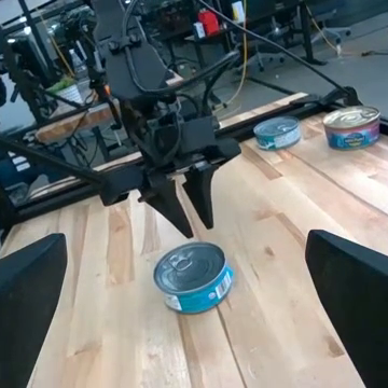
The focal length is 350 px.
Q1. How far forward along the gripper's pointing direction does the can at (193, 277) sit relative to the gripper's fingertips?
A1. About 23.3 centimetres, forward only.

